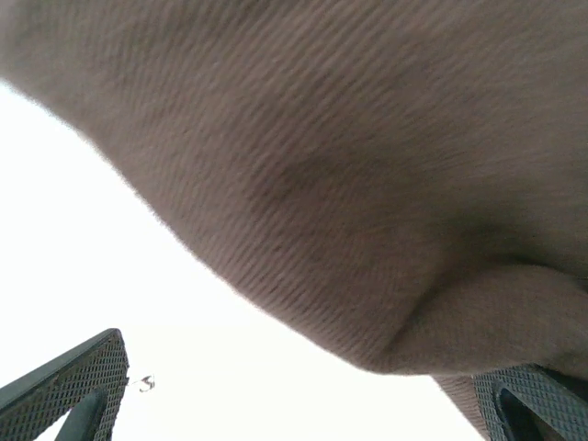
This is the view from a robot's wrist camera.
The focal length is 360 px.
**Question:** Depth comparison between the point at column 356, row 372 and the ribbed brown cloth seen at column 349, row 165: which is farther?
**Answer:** point at column 356, row 372

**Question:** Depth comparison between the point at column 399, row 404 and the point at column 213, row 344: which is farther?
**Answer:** point at column 213, row 344

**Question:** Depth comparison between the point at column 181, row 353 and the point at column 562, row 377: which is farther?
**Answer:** point at column 181, row 353

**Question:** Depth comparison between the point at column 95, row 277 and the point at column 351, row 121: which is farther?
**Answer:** point at column 95, row 277

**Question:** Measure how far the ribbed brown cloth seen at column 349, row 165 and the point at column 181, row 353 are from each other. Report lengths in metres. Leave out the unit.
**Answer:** 0.161

